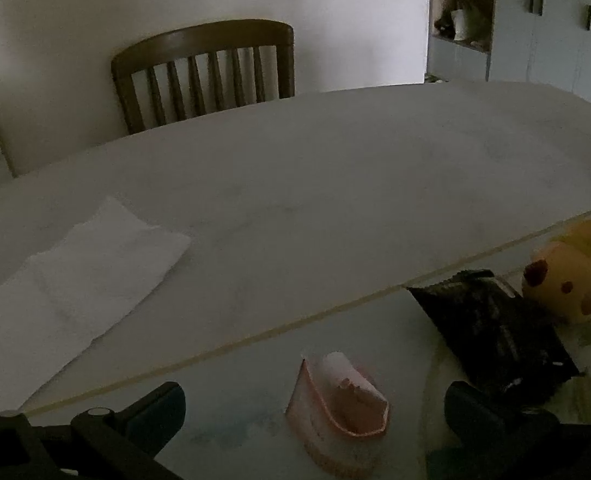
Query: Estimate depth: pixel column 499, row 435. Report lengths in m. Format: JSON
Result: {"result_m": 0.09}
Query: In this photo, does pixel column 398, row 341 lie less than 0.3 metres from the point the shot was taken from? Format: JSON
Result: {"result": true}
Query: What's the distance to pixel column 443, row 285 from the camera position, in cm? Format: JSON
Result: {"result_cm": 16}
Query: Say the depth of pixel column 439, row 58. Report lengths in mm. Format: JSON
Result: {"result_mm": 2662}
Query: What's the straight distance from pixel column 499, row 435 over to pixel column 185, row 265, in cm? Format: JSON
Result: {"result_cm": 18}
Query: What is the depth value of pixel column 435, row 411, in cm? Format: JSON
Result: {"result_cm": 14}
